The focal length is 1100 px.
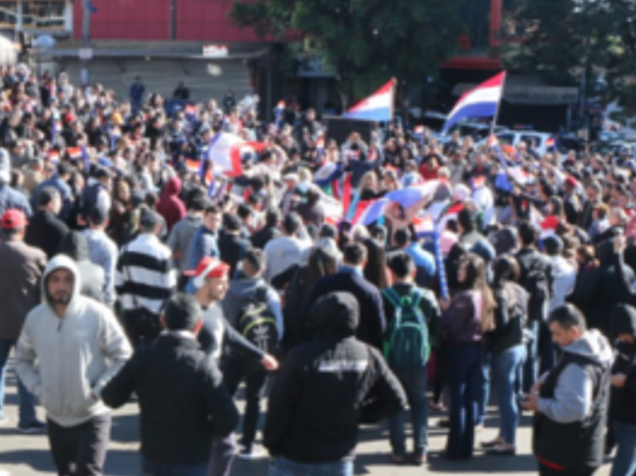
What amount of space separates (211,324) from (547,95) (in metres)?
41.9

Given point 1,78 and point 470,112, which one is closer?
point 470,112

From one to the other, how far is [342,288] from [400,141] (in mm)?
16029

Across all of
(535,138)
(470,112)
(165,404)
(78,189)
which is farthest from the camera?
(535,138)

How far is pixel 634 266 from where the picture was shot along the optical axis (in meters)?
11.5

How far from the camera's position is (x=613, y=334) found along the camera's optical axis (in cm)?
705

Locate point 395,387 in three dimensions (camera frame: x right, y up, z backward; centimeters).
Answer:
(40, -79, -589)

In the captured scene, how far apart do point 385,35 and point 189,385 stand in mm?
33916

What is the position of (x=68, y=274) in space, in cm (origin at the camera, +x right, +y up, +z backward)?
(-137, -20, -594)

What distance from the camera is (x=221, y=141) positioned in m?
15.9

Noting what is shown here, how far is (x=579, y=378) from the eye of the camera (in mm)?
6266

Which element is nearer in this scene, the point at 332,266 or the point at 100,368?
the point at 100,368

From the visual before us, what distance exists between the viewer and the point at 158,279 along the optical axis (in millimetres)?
8293

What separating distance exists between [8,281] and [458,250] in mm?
3974

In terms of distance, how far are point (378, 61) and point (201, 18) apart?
12926 millimetres

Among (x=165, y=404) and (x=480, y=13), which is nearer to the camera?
(x=165, y=404)

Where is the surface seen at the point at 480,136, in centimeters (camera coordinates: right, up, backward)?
(563, 357, -3948)

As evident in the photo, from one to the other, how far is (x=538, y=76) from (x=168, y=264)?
39720 mm

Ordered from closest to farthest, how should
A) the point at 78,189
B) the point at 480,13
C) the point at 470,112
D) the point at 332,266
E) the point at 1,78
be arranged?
the point at 332,266 < the point at 78,189 < the point at 470,112 < the point at 1,78 < the point at 480,13

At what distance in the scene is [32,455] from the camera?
7839mm

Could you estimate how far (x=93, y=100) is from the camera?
25682 mm

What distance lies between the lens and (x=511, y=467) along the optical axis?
8.68 m

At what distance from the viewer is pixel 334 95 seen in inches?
1880
